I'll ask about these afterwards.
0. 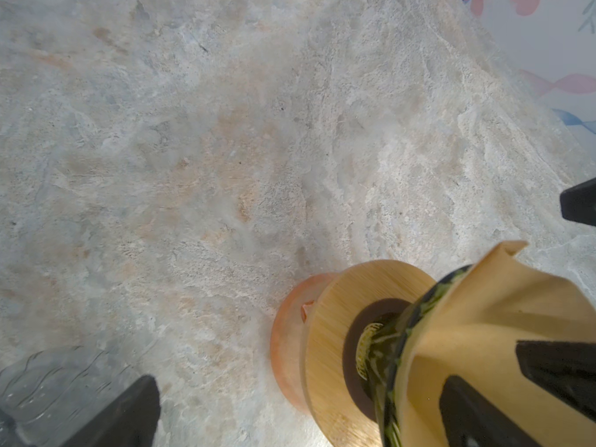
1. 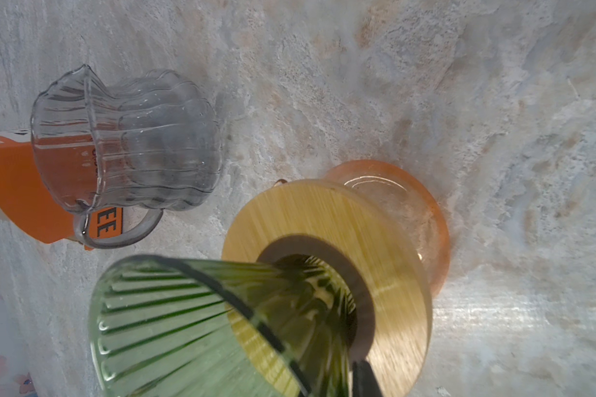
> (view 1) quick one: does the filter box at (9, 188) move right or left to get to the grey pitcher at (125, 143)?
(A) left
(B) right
(B)
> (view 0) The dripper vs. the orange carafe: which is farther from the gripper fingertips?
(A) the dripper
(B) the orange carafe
(B)
